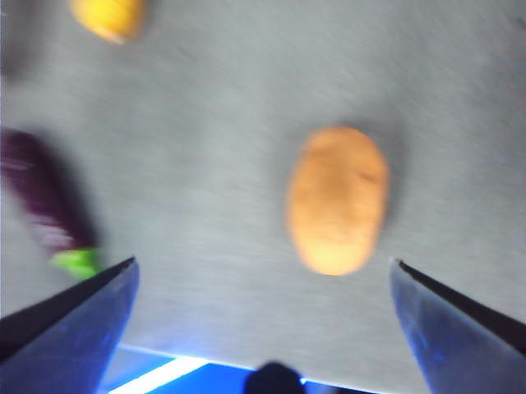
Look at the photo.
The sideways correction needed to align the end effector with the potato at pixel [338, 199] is 4.0 cm to the right.
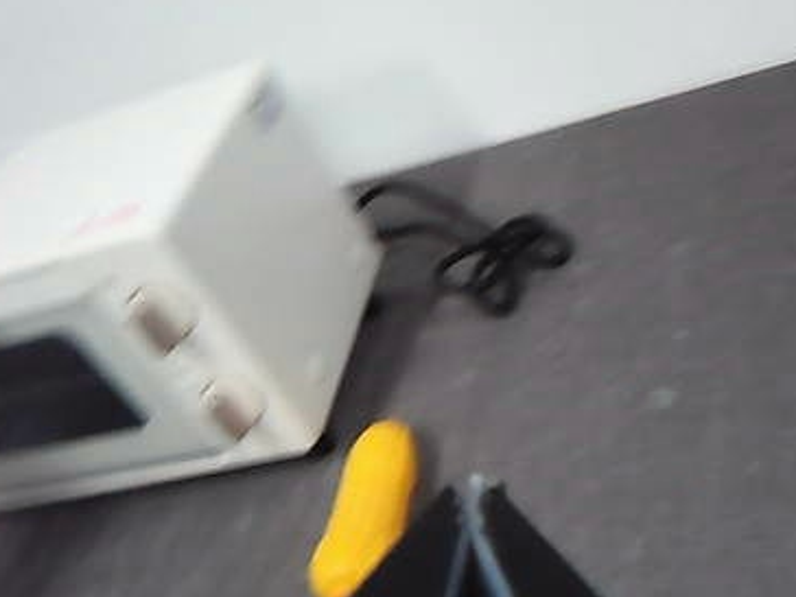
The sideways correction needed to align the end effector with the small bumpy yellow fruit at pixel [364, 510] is 6.2 cm to the left.
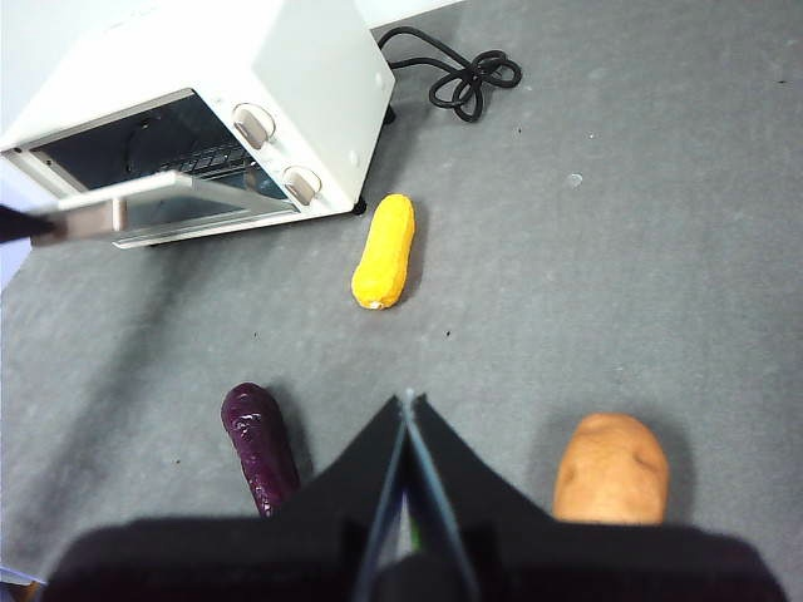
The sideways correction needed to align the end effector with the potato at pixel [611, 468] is 10.8 cm to the right.
